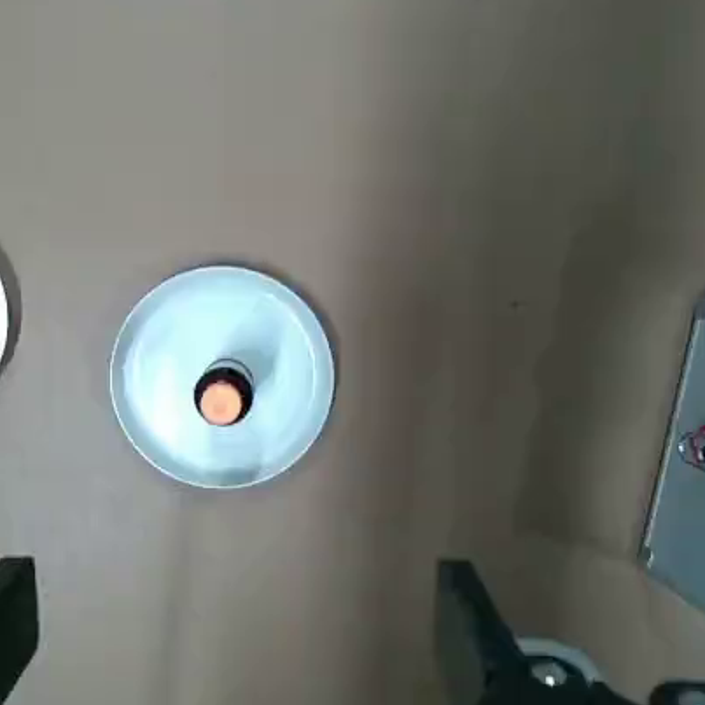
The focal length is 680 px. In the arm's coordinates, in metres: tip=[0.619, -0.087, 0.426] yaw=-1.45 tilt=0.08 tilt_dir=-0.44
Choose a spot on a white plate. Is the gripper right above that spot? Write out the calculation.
White plate: pixel (216, 314)
Going straight down, the gripper lands at: (252, 392)
Error right in the picture ≈ -0.030 m
Error up in the picture ≈ 0.059 m
Picture right, in the arm's axes = (cos(yaw), sin(yaw)) = (cos(-1.45), sin(-1.45)) = (0.121, -0.993)
Picture up, in the arm's axes = (-sin(yaw), cos(yaw)) = (0.993, 0.121)
Move = error right × picture right + error up × picture up = -0.030 × (0.121, -0.993) + 0.059 × (0.993, 0.121) = (0.055, 0.037) m
Target = tip + move = (0.619, -0.087) + (0.055, 0.037) = (0.674, -0.050) m
Length of the move = √(0.055² + 0.037²) = 0.066 m
Lined up (within 0.02 m)? 0.066 ≥ 0.02, so no
